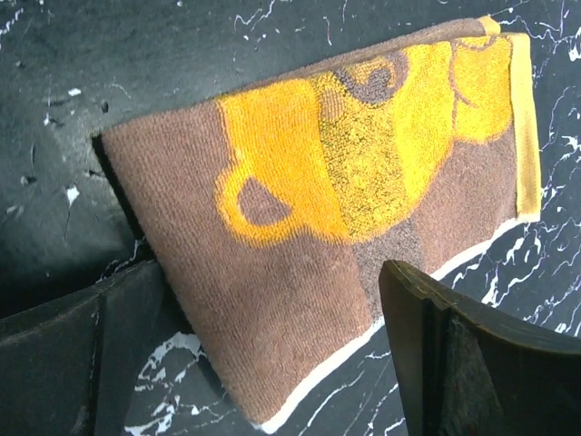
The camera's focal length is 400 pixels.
**Question:** Which one is deeper in the image, the spot at (0, 85) or the yellow towel at pixel (341, 208)?
**Answer:** the yellow towel at pixel (341, 208)

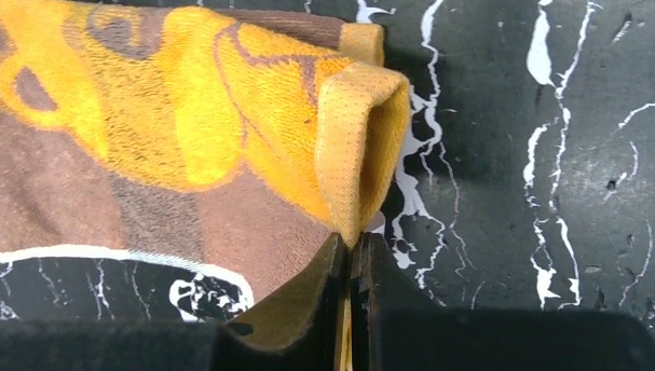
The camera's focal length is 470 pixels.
**Question:** Which one is deeper in the image, the spot at (137, 7) or the spot at (325, 279)?
**Answer:** the spot at (137, 7)

